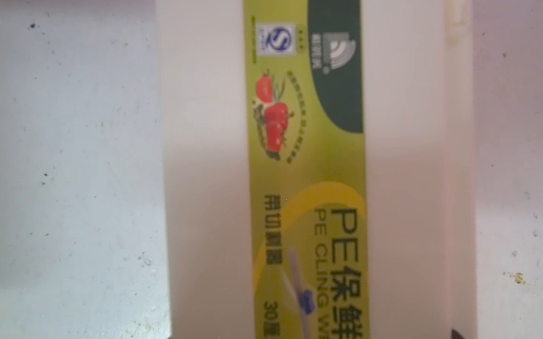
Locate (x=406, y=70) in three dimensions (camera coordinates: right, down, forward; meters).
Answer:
(0.033, -0.023, 0.073)

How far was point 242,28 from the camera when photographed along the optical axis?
0.077m

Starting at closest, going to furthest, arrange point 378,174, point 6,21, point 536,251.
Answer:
point 378,174
point 536,251
point 6,21

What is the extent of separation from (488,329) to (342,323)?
14.3cm

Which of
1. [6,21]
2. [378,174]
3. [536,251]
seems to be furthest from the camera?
[6,21]

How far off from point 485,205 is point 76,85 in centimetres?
23.2

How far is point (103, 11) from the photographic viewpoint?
7.17 inches

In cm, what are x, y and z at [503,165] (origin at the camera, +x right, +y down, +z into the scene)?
(13.3, -0.2, 16.1)

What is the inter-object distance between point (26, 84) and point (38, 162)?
1.53 inches

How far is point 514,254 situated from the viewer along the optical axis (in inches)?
6.33

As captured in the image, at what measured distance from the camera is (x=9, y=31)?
0.187 m

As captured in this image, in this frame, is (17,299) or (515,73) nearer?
(515,73)

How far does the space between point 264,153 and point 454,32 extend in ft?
0.178

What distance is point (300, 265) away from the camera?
8.0cm

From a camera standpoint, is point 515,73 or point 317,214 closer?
point 317,214

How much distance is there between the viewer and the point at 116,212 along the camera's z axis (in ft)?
0.601

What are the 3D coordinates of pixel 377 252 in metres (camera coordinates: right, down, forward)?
(0.028, 0.020, 0.079)

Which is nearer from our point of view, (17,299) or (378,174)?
(378,174)

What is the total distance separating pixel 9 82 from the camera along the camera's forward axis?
18.7cm

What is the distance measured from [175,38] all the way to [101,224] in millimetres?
136

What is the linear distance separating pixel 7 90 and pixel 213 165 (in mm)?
166

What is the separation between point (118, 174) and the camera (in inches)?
7.19

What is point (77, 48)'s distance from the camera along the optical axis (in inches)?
7.23
